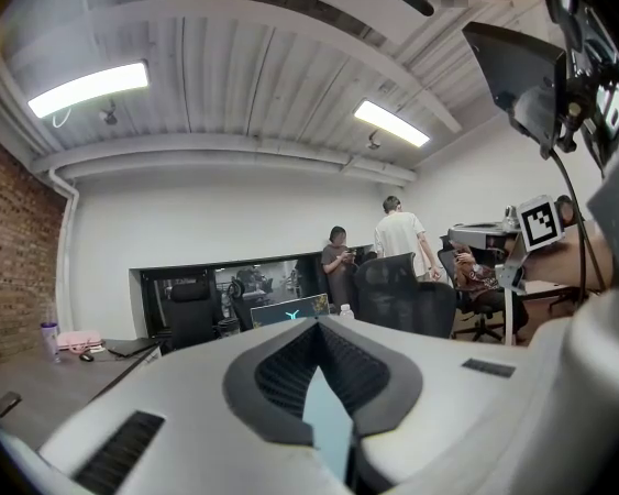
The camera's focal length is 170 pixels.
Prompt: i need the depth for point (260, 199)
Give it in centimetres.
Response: Looks like 206.2 centimetres.

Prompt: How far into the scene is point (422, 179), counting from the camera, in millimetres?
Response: 2549 millimetres, roughly.

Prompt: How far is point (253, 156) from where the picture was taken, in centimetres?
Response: I'd say 160.3 centimetres.

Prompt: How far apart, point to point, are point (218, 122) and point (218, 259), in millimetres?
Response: Somewhere around 1610 millimetres.

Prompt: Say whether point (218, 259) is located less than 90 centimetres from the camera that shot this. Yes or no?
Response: No.

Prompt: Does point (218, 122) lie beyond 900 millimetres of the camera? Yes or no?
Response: Yes.

